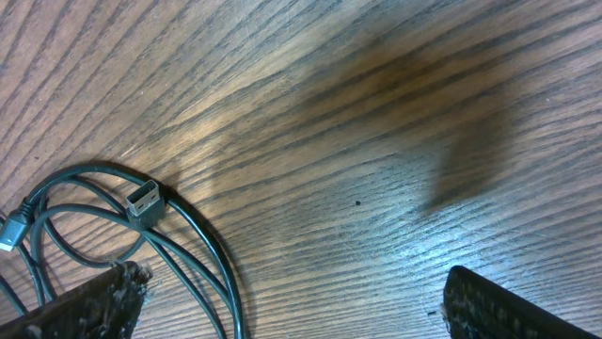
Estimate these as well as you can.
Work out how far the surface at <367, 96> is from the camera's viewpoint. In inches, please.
Depth: 4.1 in.
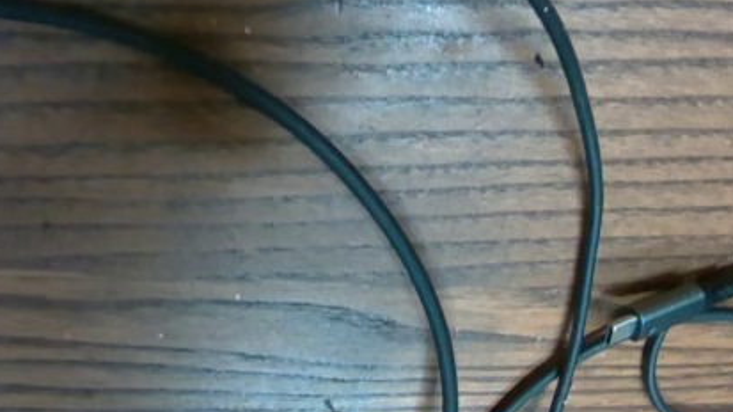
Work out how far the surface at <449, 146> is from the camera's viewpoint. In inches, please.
Depth: 5.2 in.
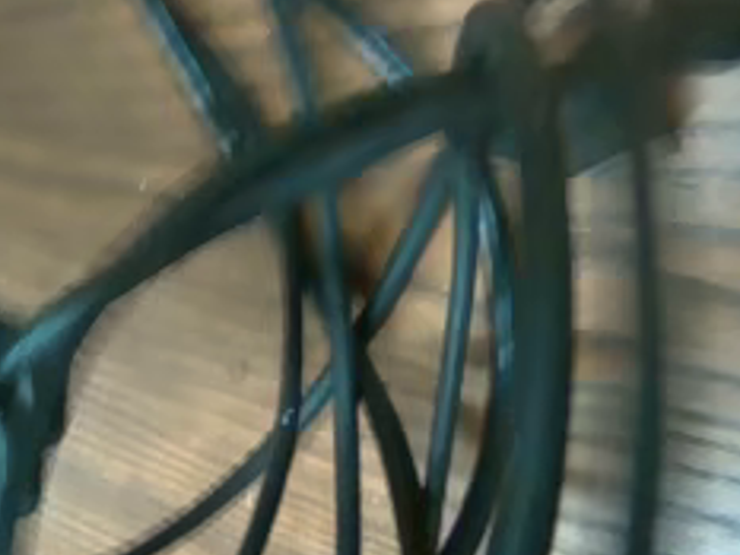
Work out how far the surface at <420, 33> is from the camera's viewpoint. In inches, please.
Depth: 6.3 in.
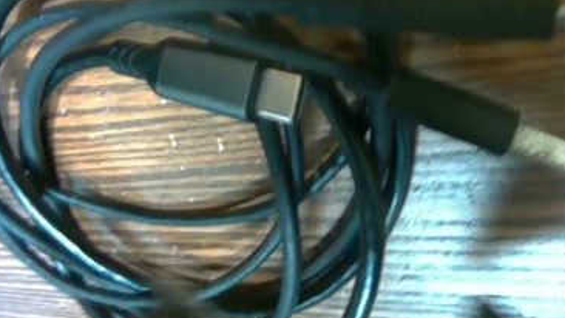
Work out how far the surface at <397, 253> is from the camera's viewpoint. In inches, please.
Depth: 4.4 in.
